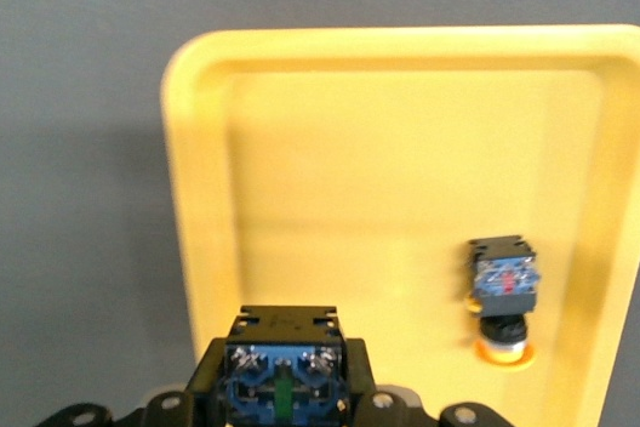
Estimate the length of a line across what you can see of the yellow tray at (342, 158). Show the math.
Actual size: about 27.3 cm
Edges: (166, 137), (639, 258)
Apparent size = sqrt((639 - 166)^2 + (258 - 137)^2) = 488 px
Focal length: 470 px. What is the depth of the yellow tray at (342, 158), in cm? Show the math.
Distance = focal length * actual size / apparent size = 470 * 27.3 / 488 = 26.3 cm
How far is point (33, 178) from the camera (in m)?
0.311
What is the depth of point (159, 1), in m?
0.264
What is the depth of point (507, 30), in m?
0.230
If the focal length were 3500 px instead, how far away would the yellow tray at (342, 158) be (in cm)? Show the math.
Distance = focal length * actual size / apparent size = 3500 * 27.3 / 488 = 195.8 cm
